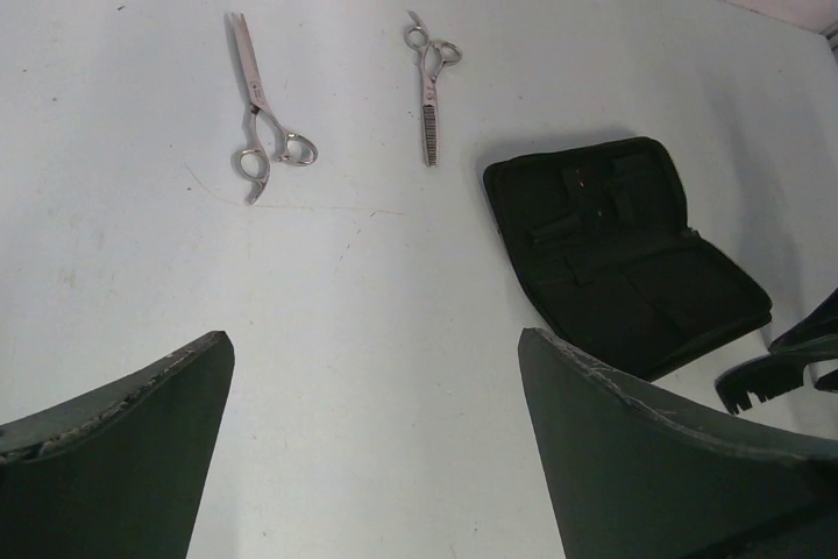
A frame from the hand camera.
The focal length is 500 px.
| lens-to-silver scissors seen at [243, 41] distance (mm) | 394 |
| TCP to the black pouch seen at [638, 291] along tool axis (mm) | 185 |
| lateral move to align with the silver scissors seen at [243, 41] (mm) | left: 105 |
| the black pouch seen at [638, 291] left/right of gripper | right |
